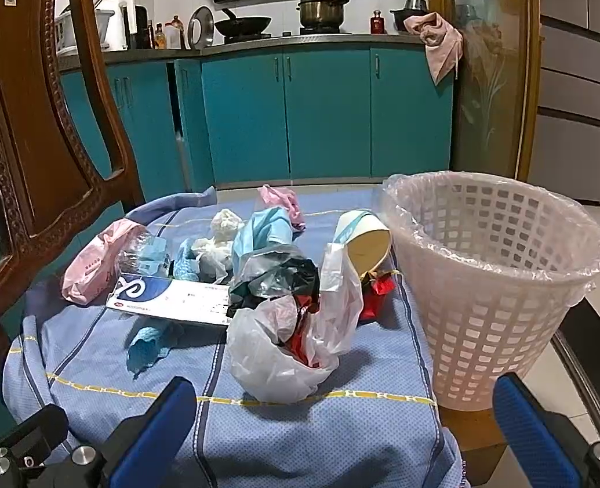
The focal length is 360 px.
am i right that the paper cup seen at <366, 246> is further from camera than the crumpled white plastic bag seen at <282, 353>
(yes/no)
yes
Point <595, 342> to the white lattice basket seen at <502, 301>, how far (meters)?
0.790 meters
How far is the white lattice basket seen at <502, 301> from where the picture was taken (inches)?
11.3 inches
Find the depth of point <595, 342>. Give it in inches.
28.0 inches
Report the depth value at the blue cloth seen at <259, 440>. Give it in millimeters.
205 millimeters
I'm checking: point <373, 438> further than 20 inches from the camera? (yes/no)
no
